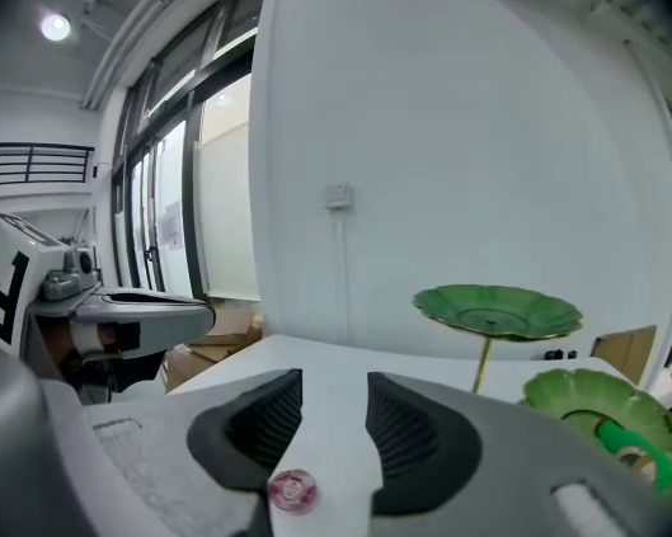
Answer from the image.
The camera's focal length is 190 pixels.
The camera sees the surface at [182, 225] at a depth of 133.4 cm.
Seen from the camera, of the surface at [473, 191] and the surface at [257, 444] the further one is the surface at [473, 191].
Between the surface at [442, 254] and the surface at [257, 224], the nearer to the camera turns out to be the surface at [442, 254].
Along the camera's viewing axis, the surface at [231, 180] is 117.3 cm out.
Measured from the camera, the surface at [226, 227] is 124.0 cm away.
